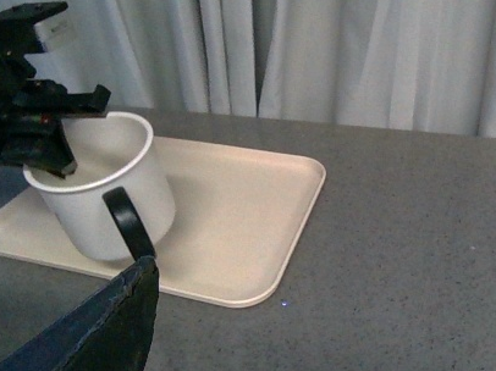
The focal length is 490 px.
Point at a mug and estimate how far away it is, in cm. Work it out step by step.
Position in the image: (77, 204)
Edge pixels: (58, 219), (153, 149)
Size in the image = √((153 − 58)² + (219 − 149)²) = 118 px
True size ≈ 9.0 cm
Distance = focal length × true size / size in the image = 490 × 9.0 / 118 = 37.4 cm
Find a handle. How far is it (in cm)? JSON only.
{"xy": [126, 216], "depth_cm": 35.0}
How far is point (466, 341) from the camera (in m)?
0.372
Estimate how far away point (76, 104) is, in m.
0.349
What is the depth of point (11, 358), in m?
0.069
